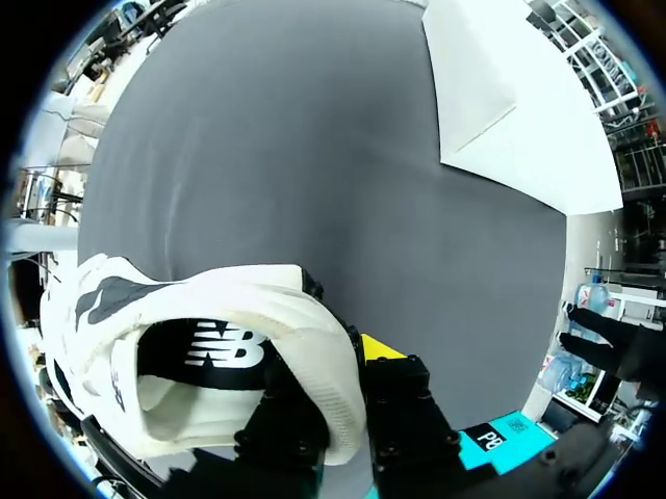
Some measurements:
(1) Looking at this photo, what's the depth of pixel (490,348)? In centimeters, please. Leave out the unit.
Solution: 24.1
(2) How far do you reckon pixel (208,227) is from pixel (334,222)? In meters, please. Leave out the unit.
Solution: 0.142
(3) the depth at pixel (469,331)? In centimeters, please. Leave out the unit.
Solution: 23.6
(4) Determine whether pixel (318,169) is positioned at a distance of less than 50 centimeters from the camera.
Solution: yes
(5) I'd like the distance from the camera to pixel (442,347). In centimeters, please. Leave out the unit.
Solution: 23.3
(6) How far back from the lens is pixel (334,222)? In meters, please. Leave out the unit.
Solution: 0.217
